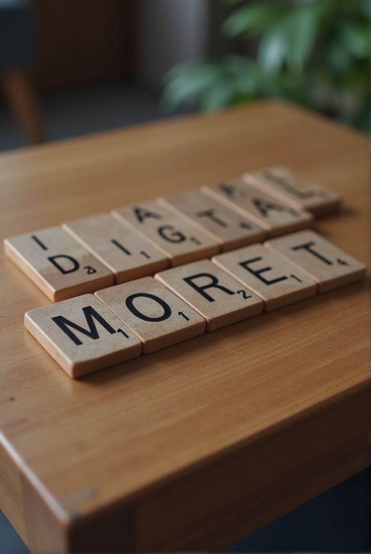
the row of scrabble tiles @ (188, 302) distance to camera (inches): 7.3
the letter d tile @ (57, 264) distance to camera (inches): 7.7
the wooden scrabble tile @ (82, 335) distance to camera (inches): 6.9
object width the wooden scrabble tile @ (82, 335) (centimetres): 1.5
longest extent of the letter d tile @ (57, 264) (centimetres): 2.2
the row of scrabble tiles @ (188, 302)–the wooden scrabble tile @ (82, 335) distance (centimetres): 2.2
